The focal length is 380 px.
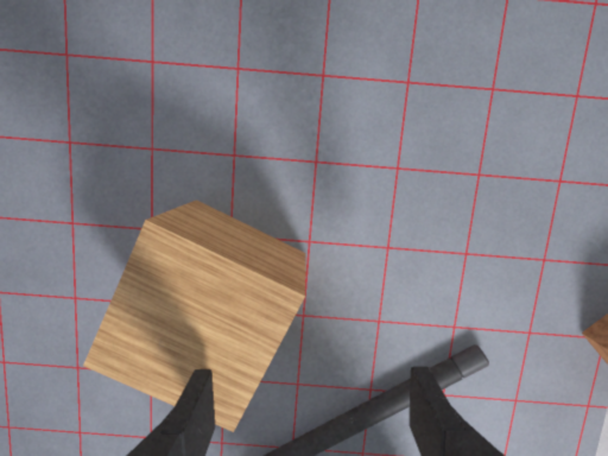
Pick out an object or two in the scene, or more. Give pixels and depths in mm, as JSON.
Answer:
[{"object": "block", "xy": [200, 308], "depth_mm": 118}, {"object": "pen", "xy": [380, 406], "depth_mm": 173}]

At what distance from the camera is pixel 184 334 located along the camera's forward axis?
120 mm

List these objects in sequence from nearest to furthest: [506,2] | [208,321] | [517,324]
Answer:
[208,321] < [506,2] < [517,324]

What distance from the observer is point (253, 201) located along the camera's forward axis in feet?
0.54

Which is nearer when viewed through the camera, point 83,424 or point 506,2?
point 506,2

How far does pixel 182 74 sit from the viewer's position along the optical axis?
6.14 inches

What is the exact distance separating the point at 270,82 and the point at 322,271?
3.30 inches

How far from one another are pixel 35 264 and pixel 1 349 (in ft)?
0.15

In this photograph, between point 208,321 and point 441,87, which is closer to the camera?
point 208,321

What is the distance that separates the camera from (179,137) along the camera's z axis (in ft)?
0.53

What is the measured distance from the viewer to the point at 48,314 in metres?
0.18

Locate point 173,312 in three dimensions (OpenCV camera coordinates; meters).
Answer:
(-0.041, 0.026, 0.119)

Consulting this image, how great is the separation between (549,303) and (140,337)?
0.563 ft

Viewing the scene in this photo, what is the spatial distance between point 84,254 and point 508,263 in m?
0.19

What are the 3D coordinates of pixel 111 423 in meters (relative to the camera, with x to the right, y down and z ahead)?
(-0.094, 0.096, 0.186)

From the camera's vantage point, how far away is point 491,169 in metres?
0.16

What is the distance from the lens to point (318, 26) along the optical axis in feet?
0.50

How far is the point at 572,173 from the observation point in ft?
0.53
